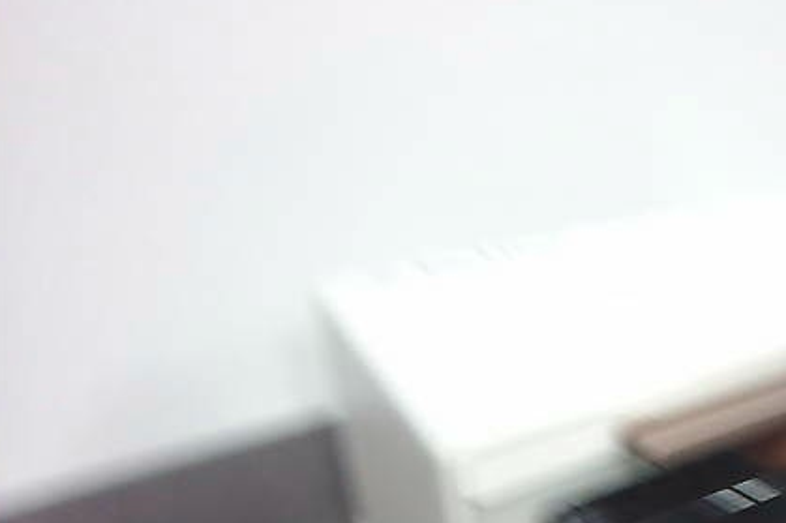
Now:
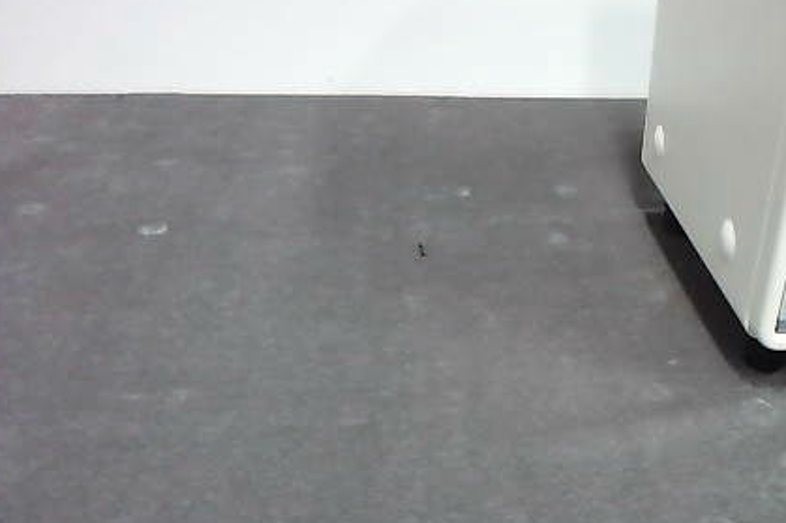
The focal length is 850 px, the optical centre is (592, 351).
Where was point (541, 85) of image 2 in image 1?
[248, 417]
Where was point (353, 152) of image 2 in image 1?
out of view
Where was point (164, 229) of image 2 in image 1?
out of view
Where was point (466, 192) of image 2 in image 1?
out of view
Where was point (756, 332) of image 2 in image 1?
out of view
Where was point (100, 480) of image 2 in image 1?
out of view
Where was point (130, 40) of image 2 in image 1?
out of view
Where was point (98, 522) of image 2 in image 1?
out of view
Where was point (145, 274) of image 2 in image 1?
out of view
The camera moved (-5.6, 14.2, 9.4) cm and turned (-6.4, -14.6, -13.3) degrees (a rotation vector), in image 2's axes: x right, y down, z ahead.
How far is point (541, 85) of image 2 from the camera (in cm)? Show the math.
Match in image 1: (248, 417)
Lens distortion: small
Without the rotation = (248, 417) rotated by (6.4, 14.6, 13.3) degrees = (484, 269)
Shift in y = 269 − 85 = 184 px
Pixels from centre = 269 − 351 = -82 px
Depth = (focal length × move down − pixels from centre × move ahead) / shift = (850 × 14.2 − (-82) × 9.4) / 184 = (12070 − (-770.8)) / 184 = 12840.8 / 184 = 69.8 cm
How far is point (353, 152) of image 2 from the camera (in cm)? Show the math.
Match in image 1: out of view, so can't triangulate
Estimated depth ≈ 57.7 cm
